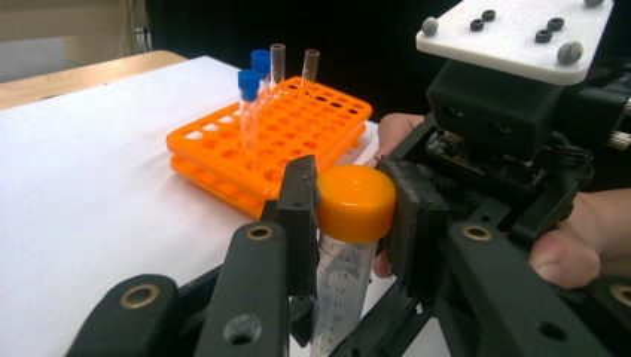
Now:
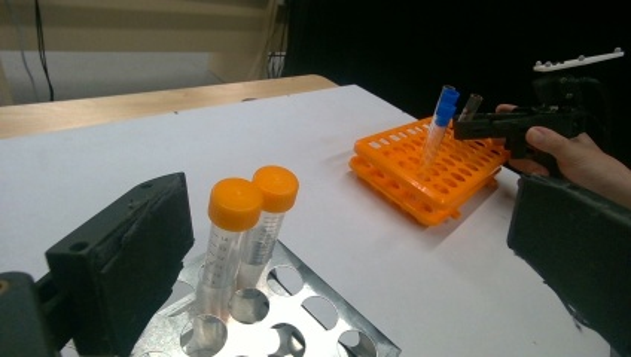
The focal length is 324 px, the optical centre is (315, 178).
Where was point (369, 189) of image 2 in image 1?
[203, 190]
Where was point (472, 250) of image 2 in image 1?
hidden
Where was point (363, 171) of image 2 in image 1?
[187, 171]
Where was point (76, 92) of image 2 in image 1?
out of view
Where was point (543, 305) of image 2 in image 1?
hidden
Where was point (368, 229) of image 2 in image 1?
[192, 248]
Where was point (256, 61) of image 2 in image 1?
[122, 41]
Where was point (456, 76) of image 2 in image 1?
[333, 30]
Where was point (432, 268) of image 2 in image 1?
hidden
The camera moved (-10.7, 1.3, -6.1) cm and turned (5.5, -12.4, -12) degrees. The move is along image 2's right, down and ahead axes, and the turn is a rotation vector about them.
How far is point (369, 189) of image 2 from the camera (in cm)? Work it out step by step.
Same point in image 1: (203, 190)
Lens distortion: small
Without the rotation = (203, 190) rotated by (-5.5, 12.4, 12) degrees = (273, 204)
Parallax in x = 273 - 369 = -96 px
Pixels from centre = 273 - 315 = -42 px
Depth = (focal length × move right - pixels from centre × move ahead) / parallax = (324 × (-10.7) - (-42) × (-6.1)) / (-96) = (-3466.8 - 256.2) / (-96) = -3723 / (-96) = 38.8 cm
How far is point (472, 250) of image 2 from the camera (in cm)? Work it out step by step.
Same point in image 1: hidden, so can't triangulate
Estimated depth ≈ 34.4 cm
